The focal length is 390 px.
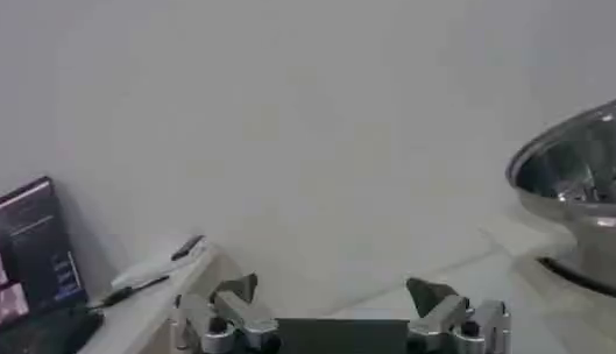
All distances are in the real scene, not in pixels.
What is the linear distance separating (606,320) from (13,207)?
97.8 cm

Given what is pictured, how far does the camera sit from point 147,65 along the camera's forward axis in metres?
0.708

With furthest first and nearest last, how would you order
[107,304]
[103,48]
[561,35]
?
[103,48] → [107,304] → [561,35]

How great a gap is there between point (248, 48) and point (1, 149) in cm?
56.6

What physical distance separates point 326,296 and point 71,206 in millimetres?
550

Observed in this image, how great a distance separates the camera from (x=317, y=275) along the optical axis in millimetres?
710

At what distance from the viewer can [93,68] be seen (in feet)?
2.391

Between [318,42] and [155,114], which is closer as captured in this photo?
[318,42]

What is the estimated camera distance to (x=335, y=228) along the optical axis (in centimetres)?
69.1

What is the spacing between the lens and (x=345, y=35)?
2.075 feet

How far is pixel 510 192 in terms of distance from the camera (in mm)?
624

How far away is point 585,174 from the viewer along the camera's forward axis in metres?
0.417

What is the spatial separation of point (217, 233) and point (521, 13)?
0.633m

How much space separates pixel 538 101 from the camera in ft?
1.955

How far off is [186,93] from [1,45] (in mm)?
382

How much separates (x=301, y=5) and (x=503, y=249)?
501mm

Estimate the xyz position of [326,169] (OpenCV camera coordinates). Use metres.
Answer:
(0.033, -0.013, 0.677)

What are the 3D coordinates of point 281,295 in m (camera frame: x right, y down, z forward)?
(-0.051, 0.227, 0.731)

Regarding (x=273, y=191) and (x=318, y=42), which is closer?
(x=318, y=42)

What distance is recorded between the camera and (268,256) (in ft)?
2.379

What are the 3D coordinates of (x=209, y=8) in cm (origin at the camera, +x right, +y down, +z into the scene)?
(-16.8, -28.5, 66.7)

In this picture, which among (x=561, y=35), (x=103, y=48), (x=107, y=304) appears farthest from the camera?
(x=103, y=48)

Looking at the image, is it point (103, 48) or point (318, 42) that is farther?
point (103, 48)
